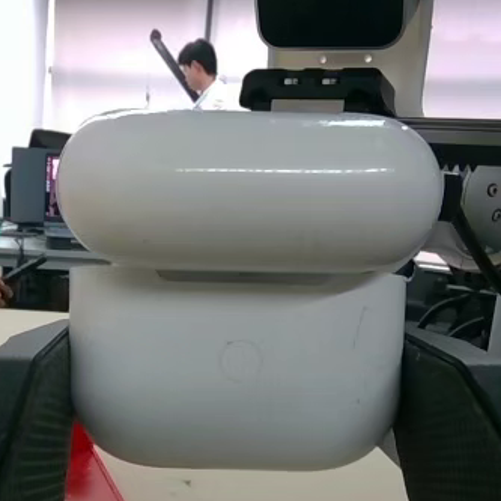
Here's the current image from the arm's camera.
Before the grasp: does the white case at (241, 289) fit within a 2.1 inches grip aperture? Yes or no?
yes
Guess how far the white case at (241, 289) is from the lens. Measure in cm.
8.4 centimetres
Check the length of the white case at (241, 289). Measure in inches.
1.9 inches
